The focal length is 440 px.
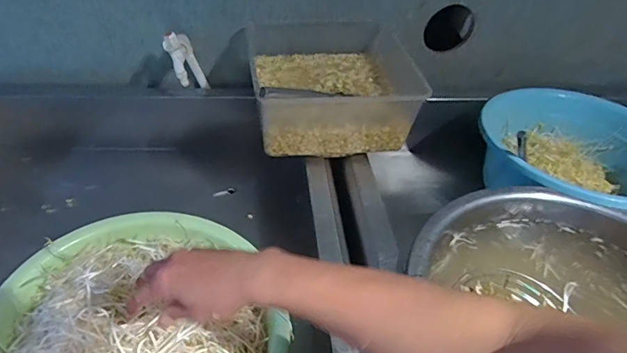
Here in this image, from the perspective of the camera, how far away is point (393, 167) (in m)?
1.041

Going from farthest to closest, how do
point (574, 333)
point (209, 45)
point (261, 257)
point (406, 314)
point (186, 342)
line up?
point (209, 45), point (186, 342), point (261, 257), point (406, 314), point (574, 333)

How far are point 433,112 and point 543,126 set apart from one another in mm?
248

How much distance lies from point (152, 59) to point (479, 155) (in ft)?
2.591

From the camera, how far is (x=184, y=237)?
26.44 inches

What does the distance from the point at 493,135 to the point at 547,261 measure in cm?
41.1

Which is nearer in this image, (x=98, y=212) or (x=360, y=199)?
(x=360, y=199)

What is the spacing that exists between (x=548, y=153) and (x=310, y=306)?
0.830 meters

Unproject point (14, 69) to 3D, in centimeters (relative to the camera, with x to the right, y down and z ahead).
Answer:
(-65.1, -22.9, 92.2)

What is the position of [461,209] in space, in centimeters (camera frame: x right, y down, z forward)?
(24.4, 5.8, 74.9)

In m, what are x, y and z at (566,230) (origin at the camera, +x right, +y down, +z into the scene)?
(0.437, 0.098, 0.798)

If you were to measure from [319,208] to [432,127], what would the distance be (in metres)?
0.456

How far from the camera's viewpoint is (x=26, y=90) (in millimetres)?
959

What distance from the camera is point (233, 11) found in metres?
0.920

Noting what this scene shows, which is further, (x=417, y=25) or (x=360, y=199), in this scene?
(x=417, y=25)

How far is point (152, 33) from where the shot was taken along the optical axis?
3.002 feet

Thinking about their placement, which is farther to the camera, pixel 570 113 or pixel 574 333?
pixel 570 113

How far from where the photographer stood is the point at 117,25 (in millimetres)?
899

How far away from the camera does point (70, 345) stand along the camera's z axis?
488 millimetres

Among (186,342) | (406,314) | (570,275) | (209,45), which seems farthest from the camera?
(209,45)

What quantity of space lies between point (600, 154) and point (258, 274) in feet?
3.172

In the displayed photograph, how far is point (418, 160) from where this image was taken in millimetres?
1086

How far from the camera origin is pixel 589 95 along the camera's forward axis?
1026 millimetres
